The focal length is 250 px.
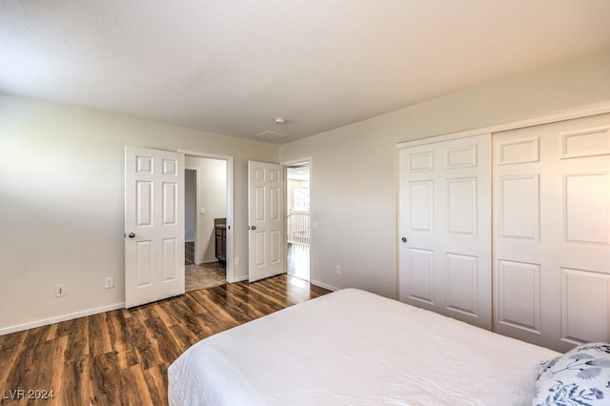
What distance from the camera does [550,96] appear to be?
200 centimetres

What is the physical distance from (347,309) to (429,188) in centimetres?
168

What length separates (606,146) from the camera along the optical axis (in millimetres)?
1809

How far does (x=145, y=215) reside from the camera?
3170 millimetres

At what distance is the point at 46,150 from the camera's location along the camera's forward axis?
264cm

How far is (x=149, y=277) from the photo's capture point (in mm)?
3193

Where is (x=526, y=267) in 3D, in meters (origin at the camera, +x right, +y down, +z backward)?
(1.89, 0.55, -2.13)

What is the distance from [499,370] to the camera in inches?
43.1

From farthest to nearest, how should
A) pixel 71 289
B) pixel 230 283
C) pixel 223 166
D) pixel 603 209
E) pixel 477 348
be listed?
pixel 223 166 → pixel 230 283 → pixel 71 289 → pixel 603 209 → pixel 477 348

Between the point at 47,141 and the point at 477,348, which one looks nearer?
the point at 477,348

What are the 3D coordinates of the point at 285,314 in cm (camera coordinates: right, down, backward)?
(-13, 74, -166)

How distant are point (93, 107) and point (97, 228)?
4.51 ft

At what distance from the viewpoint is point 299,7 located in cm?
138

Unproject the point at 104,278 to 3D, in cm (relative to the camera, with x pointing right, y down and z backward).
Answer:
(-239, 90, -298)

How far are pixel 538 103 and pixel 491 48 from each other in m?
0.72

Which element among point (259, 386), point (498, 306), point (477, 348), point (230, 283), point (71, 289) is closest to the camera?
point (259, 386)

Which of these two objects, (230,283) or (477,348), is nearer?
(477,348)

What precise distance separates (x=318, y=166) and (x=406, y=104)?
5.09 feet

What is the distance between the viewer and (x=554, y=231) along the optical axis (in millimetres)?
2010

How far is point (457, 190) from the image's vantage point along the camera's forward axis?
2488 mm

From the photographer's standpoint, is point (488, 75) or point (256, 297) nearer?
point (488, 75)

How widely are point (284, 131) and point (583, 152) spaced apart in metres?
3.10

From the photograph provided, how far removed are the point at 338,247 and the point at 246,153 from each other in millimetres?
2162
